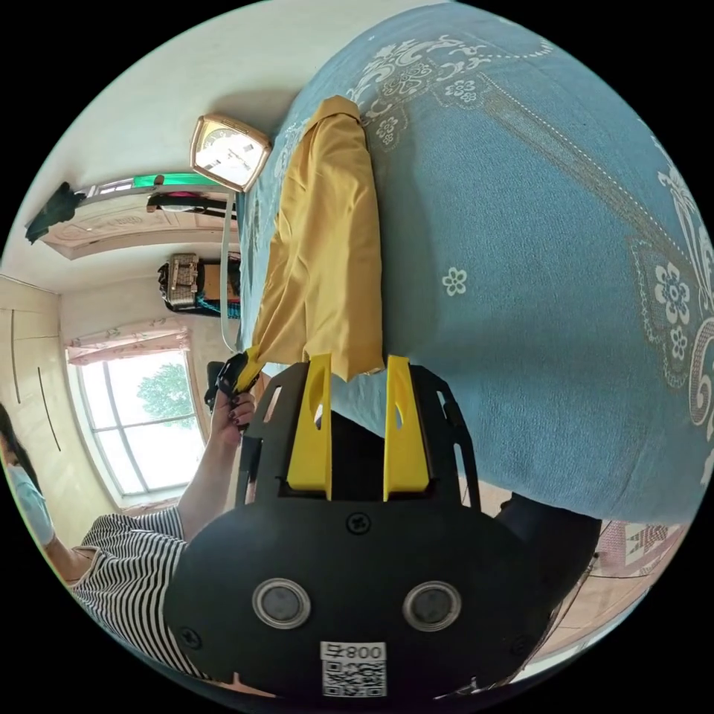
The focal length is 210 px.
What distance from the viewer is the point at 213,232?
1569 mm

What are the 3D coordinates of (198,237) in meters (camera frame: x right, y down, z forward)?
(-1.628, -1.259, 1.500)

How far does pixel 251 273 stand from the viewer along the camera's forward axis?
2.426 ft

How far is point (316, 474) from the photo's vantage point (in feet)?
0.202

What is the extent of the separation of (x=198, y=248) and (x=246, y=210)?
148.9 centimetres

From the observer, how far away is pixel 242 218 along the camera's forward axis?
85.1cm

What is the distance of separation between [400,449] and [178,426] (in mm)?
4013

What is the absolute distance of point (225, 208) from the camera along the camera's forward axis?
2.819ft

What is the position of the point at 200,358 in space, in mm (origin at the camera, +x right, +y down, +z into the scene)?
(-2430, -65, 2629)

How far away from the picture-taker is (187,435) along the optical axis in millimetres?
2662

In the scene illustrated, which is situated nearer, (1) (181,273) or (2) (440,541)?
(2) (440,541)

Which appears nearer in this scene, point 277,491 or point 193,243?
point 277,491

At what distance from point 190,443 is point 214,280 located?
2.707 metres

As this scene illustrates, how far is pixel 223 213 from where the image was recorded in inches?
35.90

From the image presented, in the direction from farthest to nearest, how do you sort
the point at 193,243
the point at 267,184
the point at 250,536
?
1. the point at 193,243
2. the point at 267,184
3. the point at 250,536

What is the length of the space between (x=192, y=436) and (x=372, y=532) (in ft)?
13.419

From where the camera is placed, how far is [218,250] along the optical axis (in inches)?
71.91

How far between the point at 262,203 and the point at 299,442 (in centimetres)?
89.1

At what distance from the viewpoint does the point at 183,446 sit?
2.579m

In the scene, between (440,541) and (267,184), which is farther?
(267,184)

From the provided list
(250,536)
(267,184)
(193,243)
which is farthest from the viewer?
(193,243)

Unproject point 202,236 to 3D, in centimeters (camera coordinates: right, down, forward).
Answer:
(-159.7, -128.0, 152.0)
